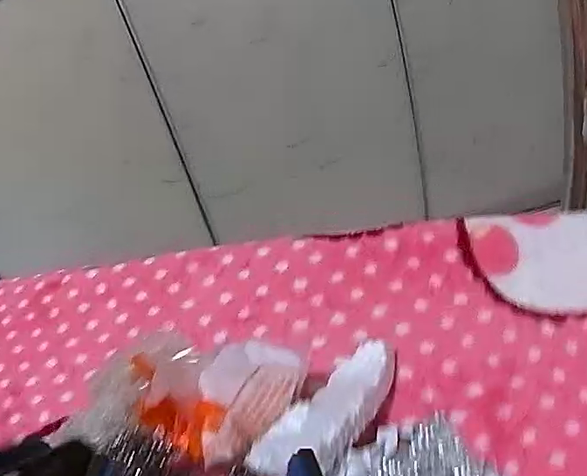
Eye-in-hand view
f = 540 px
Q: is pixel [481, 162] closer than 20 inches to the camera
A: no
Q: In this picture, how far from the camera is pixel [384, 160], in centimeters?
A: about 93 centimeters
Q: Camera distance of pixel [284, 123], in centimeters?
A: about 86 centimeters
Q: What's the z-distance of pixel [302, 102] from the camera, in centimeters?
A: about 85 centimeters
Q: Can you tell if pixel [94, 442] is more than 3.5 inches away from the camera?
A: yes
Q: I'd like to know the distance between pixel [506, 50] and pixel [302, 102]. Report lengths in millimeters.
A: about 386 millimeters
